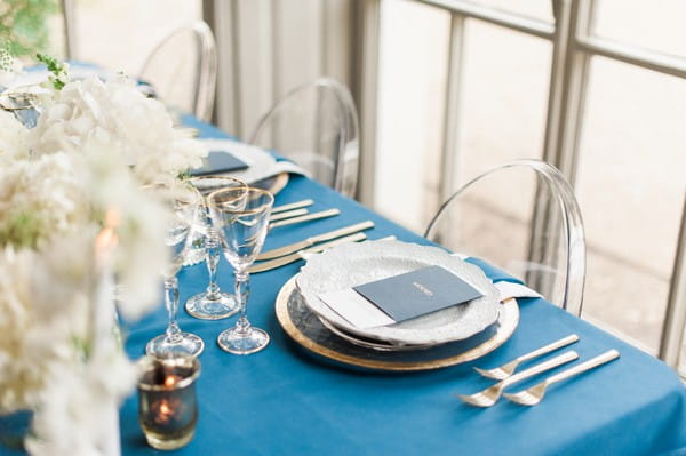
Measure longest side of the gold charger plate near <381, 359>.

About 0.28 m.

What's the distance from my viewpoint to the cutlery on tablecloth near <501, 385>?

About 1.72 m.

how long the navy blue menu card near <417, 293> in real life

About 0.16 m.

